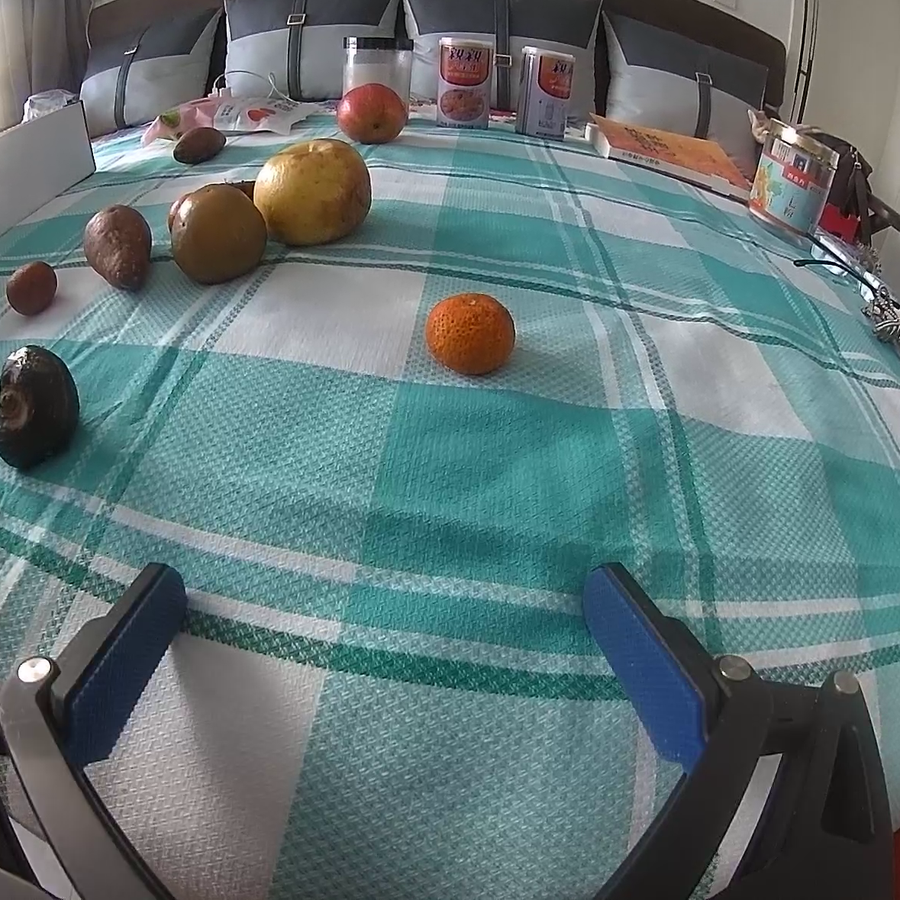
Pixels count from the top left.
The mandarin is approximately 3.1 cm in width.
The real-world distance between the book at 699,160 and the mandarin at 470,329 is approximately 54.5 cm.
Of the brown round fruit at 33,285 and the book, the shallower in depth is the brown round fruit.
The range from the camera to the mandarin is 15.1 cm.
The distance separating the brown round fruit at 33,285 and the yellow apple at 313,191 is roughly 16.3 cm.
